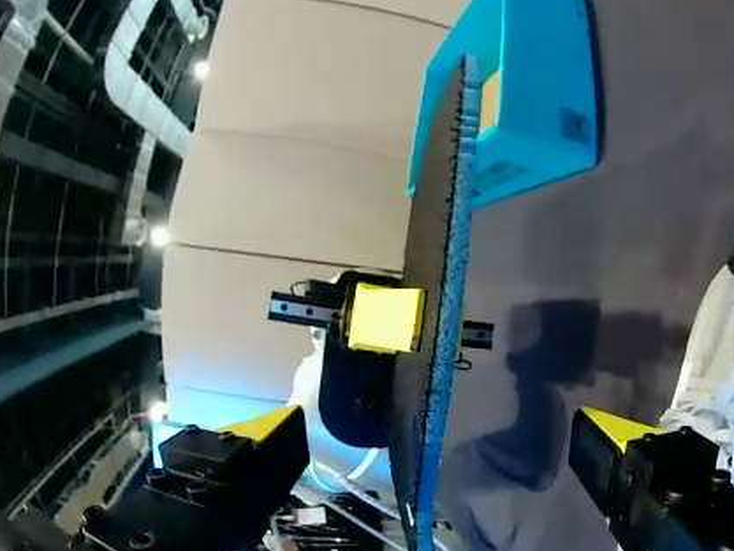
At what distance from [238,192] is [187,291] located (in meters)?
0.587

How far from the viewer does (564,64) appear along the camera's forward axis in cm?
35.1

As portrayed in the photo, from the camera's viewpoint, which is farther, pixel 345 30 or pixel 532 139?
pixel 345 30

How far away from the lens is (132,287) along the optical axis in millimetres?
5020

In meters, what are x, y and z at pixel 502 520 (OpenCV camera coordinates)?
(0.187, 0.376, 0.446)

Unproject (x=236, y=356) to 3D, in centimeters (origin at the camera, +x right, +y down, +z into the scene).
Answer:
(-72.9, 43.4, 192.0)

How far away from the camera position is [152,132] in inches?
168.06

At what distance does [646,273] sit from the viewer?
0.277 metres

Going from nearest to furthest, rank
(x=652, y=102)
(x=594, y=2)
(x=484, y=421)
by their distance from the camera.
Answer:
(x=652, y=102), (x=594, y=2), (x=484, y=421)

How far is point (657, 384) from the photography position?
24.5 cm

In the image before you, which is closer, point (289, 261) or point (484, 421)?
point (484, 421)

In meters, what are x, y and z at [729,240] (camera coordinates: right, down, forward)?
(0.279, -0.030, 0.184)

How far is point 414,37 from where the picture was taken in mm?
1753

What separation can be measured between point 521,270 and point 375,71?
1.715 metres

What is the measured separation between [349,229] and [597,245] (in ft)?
5.351

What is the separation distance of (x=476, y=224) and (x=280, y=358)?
1529 millimetres

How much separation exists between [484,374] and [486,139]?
388 mm

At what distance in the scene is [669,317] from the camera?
243mm

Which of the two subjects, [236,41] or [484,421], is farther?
[236,41]

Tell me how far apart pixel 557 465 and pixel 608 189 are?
0.337 metres

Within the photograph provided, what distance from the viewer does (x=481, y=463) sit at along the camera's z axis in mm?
549

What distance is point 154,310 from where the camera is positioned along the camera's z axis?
16.705 feet

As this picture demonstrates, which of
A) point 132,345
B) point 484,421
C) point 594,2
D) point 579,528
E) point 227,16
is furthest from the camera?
point 132,345
